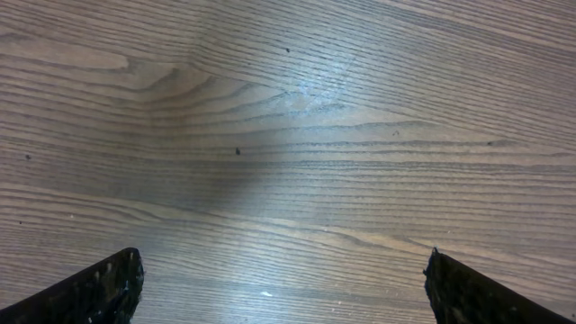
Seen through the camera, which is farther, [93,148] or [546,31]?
[546,31]

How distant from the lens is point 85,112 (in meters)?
0.242

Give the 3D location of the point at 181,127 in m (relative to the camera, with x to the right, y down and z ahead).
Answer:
(-0.094, -0.031, 0.254)

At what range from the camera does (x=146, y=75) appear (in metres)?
0.242

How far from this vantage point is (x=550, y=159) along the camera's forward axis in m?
0.309

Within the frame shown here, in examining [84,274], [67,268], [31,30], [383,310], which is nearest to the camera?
[84,274]

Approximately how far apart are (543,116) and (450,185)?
0.118 m

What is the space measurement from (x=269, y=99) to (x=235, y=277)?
17.8cm

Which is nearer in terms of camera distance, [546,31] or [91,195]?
[91,195]

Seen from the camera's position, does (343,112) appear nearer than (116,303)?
No

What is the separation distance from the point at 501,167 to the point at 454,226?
7.8 cm

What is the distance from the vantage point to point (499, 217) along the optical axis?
31.6 cm

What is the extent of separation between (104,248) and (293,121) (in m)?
0.211

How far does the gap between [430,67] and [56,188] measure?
353 mm

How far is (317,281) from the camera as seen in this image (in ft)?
0.999

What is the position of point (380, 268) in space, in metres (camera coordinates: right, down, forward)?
(0.097, 0.113, 0.311)

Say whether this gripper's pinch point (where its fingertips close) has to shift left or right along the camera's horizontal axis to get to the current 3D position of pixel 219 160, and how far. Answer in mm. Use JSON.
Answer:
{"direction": "left", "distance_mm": 63}

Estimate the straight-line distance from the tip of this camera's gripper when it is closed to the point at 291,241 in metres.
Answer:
0.201

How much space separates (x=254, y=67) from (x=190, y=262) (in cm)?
19.2

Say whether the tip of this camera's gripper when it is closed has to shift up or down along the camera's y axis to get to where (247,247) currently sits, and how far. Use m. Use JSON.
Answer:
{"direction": "down", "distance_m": 0.050}

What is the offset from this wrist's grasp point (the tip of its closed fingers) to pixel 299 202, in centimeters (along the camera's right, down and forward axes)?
(1.0, 0.4, 18.8)

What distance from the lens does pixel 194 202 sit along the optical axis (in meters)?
0.270

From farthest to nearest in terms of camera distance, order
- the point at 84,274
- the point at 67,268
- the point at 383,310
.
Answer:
1. the point at 383,310
2. the point at 67,268
3. the point at 84,274

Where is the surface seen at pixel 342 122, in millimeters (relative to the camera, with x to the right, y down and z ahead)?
(49, -37, 271)

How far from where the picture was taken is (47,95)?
23.6 centimetres

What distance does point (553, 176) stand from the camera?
314 mm

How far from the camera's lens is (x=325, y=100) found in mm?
265
